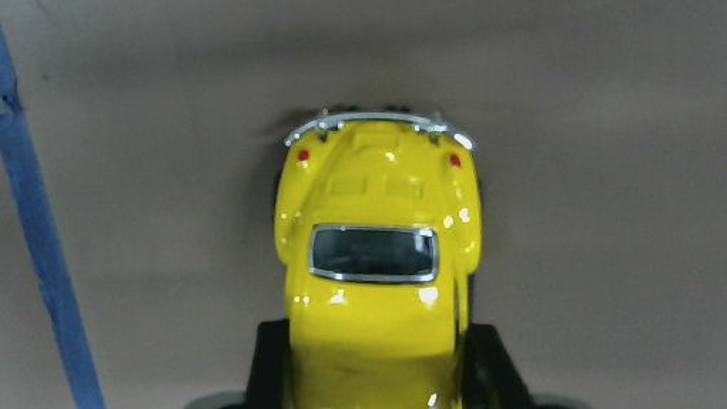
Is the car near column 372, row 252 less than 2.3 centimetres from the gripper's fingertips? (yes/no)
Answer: no
